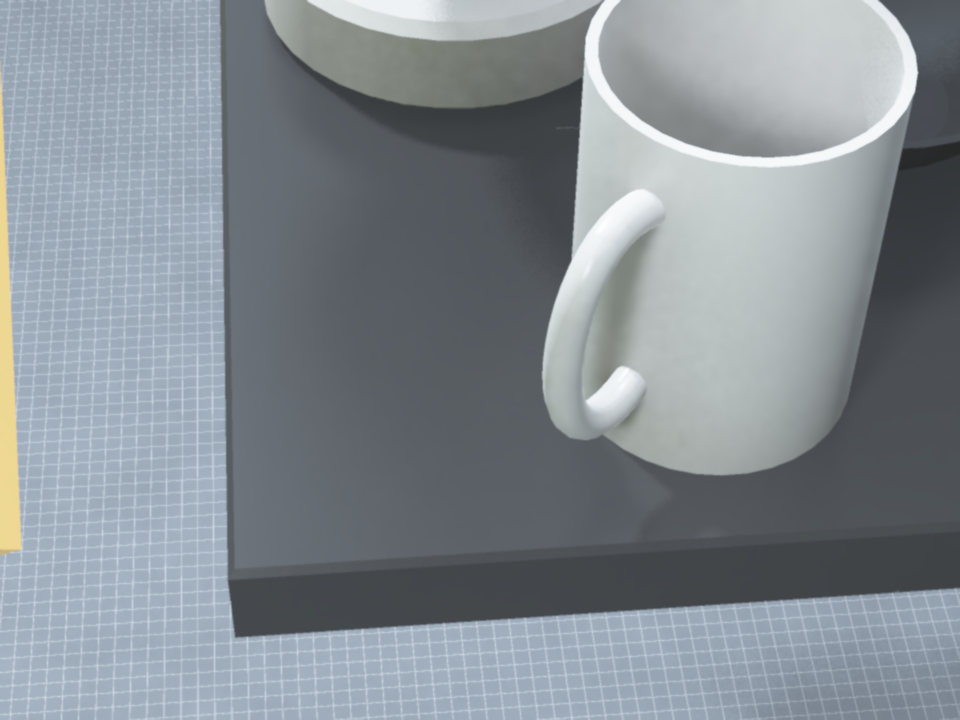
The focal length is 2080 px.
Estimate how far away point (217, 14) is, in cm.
181.7
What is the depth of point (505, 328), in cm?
59.9
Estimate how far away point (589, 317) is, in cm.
49.3
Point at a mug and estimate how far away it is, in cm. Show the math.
Pixel: (726, 236)
Edges: (575, 208), (879, 249)
Size in pixels = sqrt((879 - 575)^2 + (249 - 208)^2) = 307 px
Actual size ≈ 7.8 cm
Distance from the camera = focal length * actual size / size in pixels = 2080 * 7.8 / 307 = 52.8 cm
